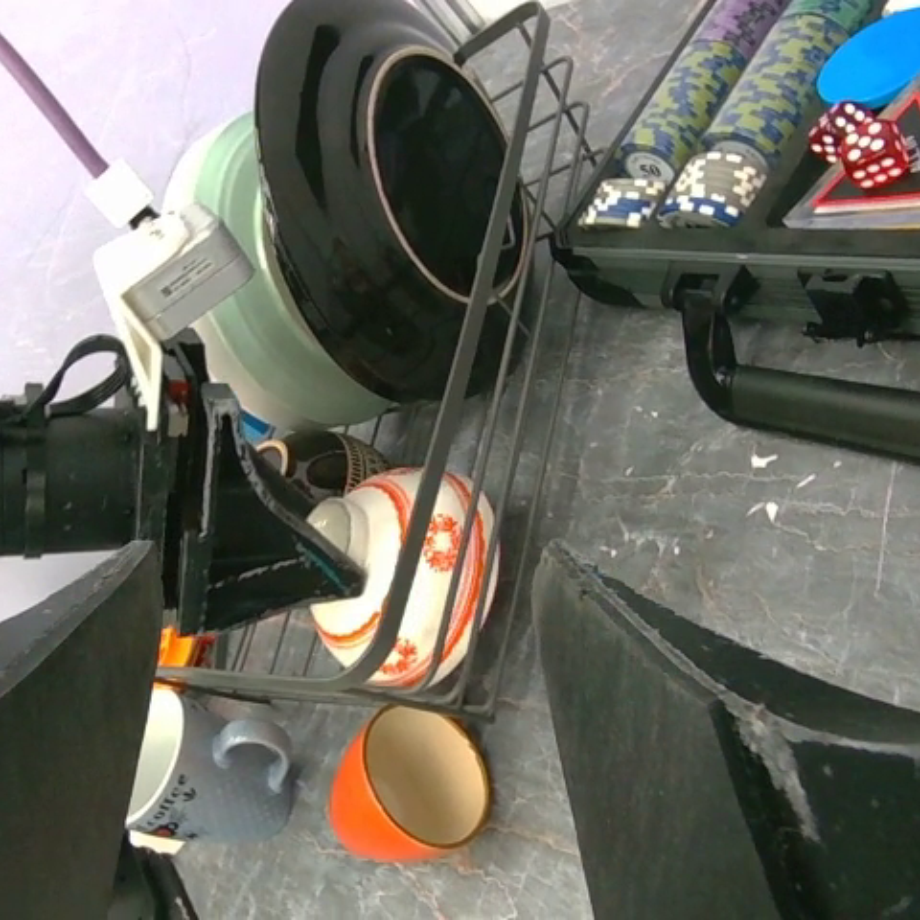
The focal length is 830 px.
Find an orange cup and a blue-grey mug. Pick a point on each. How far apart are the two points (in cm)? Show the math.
Orange cup: at (409, 809), depth ~ 34.0 cm
Blue-grey mug: at (209, 794), depth ~ 40.7 cm
Difference in the image plane ~ 9.6 cm
Depth difference = 40.7 - 34.0 = 6.7 cm
Total distance = sqrt(difference in the image plane**2 + depth difference**2) = sqrt(9.6**2 + 6.7**2) = 11.7 cm
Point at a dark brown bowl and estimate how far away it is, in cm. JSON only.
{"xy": [374, 115], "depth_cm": 38.7}
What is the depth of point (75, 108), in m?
0.712
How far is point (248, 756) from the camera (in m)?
0.426
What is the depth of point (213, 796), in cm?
41.0
